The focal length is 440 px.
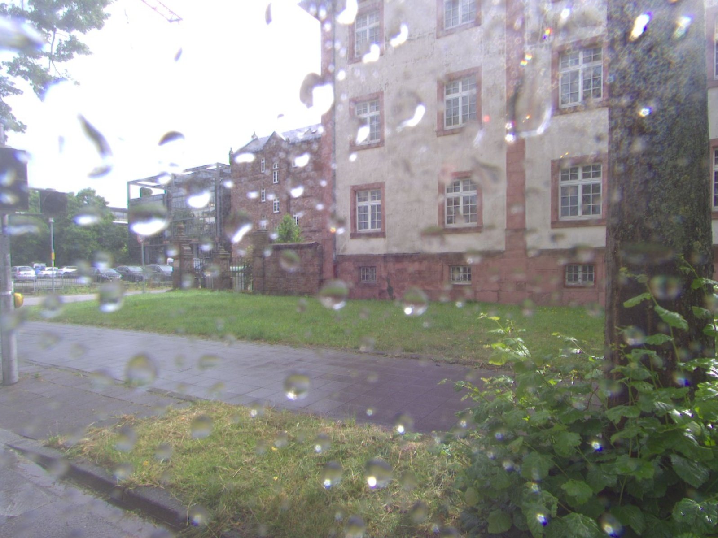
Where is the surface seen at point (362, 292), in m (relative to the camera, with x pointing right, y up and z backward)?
(0.15, -0.87, -17.31)

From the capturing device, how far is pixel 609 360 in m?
5.53

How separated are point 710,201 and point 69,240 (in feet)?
293

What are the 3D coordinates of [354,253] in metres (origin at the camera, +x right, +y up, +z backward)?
(-0.17, 0.56, -17.54)

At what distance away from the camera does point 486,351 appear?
245 inches

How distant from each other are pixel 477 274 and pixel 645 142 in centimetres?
1319

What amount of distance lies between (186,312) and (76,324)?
2.56m

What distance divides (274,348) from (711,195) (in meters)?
6.55

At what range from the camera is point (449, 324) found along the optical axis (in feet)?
28.1

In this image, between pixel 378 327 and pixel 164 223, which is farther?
pixel 164 223

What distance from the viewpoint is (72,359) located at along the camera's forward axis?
22.8 feet

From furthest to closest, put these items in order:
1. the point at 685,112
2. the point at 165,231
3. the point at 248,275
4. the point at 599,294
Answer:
the point at 165,231 > the point at 248,275 > the point at 599,294 > the point at 685,112

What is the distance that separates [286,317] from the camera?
10.6 meters

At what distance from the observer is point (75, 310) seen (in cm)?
1384

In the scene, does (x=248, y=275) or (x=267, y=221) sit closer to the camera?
(x=248, y=275)

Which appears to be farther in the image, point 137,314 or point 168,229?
point 168,229

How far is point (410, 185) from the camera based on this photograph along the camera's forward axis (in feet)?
53.1

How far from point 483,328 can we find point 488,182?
7.99 meters

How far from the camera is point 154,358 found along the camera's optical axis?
6.81 meters

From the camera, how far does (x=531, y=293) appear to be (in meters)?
13.8

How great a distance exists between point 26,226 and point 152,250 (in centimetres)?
1820

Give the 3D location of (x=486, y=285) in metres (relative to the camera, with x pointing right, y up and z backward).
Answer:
(4.25, -0.54, -14.62)

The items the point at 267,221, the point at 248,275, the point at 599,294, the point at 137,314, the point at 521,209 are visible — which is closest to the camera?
the point at 137,314
